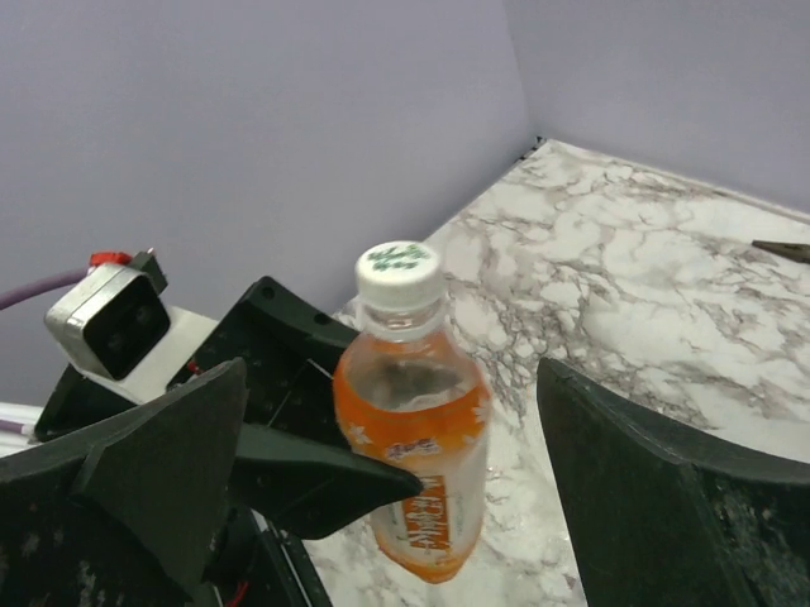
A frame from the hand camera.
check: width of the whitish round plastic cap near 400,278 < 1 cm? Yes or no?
No.

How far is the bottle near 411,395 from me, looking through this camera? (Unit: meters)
0.181 m.

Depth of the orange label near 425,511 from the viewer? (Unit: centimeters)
22.8 cm.

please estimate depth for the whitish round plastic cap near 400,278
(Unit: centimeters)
15.9 cm.

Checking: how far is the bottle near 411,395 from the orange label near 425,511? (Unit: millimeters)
78 mm.

